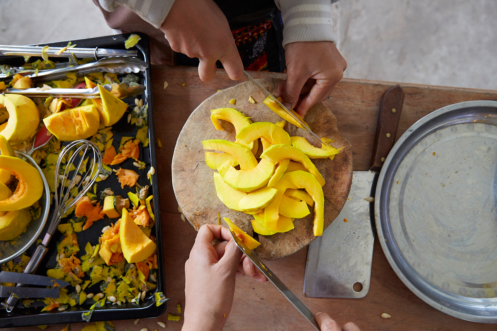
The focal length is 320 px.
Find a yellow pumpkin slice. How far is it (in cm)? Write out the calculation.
Location: (293, 155)
Edge pixels: (268, 148), (324, 178)
Size in pixels = sqrt((324 - 268)**2 + (178 - 148)**2) = 64 px
True size ~ 7.8 cm
Distance = focal length * true size / size in pixels = 320 * 7.8 / 64 = 39.0 cm
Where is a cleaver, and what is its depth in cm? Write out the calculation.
Location: (354, 220)
Edge pixels: (327, 296), (400, 86)
Size in pixels = sqrt((400 - 327)**2 + (296 - 86)**2) = 222 px
True size ~ 31.9 cm
Distance = focal length * true size / size in pixels = 320 * 31.9 / 222 = 46.0 cm
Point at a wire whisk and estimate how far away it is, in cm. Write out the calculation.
Location: (66, 193)
Edge pixels: (10, 310), (90, 142)
Size in pixels = sqrt((90 - 10)**2 + (310 - 142)**2) = 186 px
True size ~ 26.3 cm
Distance = focal length * true size / size in pixels = 320 * 26.3 / 186 = 45.2 cm
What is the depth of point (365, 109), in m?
0.476
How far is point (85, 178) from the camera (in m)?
0.449
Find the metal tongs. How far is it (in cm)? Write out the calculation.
Location: (82, 92)
Edge pixels: (2, 92), (144, 89)
Size in pixels = sqrt((144 - 2)**2 + (92 - 89)**2) = 142 px
True size ~ 19.7 cm
Distance = focal length * true size / size in pixels = 320 * 19.7 / 142 = 44.4 cm
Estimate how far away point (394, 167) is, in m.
0.457
